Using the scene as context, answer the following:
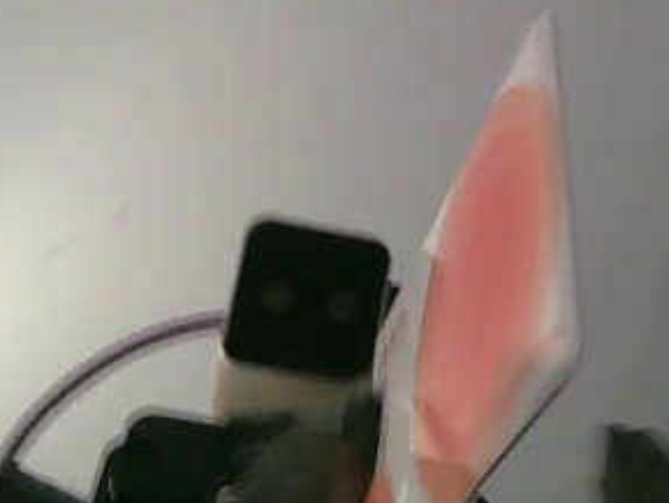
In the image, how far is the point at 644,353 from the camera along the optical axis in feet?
1.975

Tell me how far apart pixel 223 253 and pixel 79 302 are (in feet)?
0.381

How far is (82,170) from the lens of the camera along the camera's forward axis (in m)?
0.682

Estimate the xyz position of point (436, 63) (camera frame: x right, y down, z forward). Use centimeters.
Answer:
(7.0, -12.8, 60.7)

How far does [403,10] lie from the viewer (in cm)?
60.7

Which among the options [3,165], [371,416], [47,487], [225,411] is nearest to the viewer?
[371,416]

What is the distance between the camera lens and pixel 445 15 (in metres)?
0.601

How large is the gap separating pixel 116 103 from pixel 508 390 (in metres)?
0.609

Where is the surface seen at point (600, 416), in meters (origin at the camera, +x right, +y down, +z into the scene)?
(0.183, 0.113, 0.616)

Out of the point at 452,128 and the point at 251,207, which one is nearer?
the point at 452,128

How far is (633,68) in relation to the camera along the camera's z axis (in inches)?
22.66

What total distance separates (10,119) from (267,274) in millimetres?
497

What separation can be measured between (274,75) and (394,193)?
0.118 meters

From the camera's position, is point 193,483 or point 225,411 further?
point 225,411

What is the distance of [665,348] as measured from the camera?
0.598 meters

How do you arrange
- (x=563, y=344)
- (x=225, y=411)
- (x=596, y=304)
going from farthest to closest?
(x=596, y=304) → (x=225, y=411) → (x=563, y=344)

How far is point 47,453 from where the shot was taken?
0.718m

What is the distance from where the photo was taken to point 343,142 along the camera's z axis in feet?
2.071

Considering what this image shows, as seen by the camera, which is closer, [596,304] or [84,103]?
[596,304]

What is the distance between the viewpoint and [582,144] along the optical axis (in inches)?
23.29

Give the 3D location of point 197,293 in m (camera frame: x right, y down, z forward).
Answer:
(-0.096, 0.028, 0.674)

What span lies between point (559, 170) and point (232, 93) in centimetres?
56.9

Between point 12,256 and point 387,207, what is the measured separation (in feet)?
0.930
